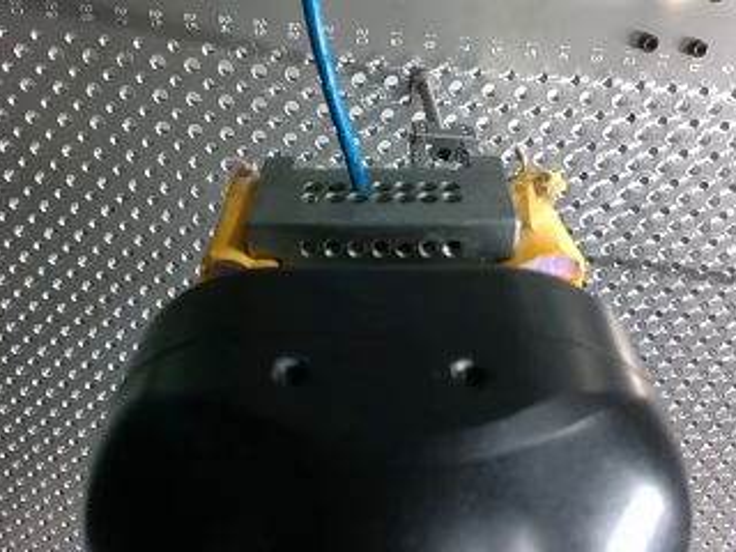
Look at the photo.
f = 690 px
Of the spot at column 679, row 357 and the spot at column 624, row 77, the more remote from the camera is the spot at column 679, row 357.
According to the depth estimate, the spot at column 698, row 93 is 16.9 inches from the camera.
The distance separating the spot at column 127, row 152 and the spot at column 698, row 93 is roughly 14.1 inches.
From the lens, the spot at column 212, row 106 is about 16.9 inches away.
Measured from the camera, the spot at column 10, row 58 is 16.2 inches away.
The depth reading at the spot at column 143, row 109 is 17.0 inches.
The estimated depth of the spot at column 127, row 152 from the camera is 17.5 inches.
